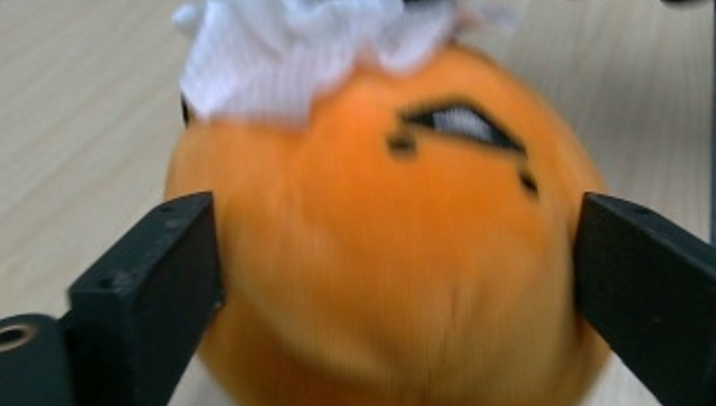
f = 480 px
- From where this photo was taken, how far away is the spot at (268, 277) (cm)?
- roughly 8.5 cm
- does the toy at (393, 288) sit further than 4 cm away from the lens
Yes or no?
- yes
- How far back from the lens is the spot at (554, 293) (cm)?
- roughly 8.9 cm
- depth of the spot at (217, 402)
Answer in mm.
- roughly 161 mm
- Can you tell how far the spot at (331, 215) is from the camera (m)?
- roughly 0.100 m
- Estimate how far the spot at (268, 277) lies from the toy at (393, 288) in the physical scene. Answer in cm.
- roughly 2.5 cm
